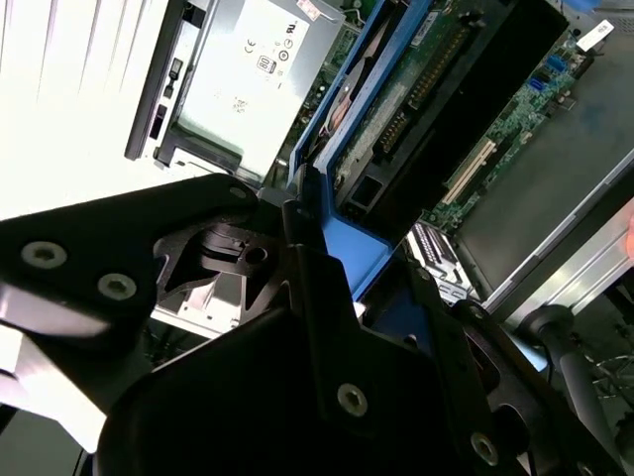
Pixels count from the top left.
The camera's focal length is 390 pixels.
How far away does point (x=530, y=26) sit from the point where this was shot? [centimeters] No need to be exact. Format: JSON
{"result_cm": 10}
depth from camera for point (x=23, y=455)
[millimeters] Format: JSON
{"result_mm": 1630}
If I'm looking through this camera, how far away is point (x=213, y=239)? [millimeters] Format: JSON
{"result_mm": 105}
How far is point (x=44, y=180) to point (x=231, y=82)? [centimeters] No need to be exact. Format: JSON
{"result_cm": 35}
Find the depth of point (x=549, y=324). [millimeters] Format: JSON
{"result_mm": 592}
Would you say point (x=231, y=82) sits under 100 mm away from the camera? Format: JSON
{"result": false}
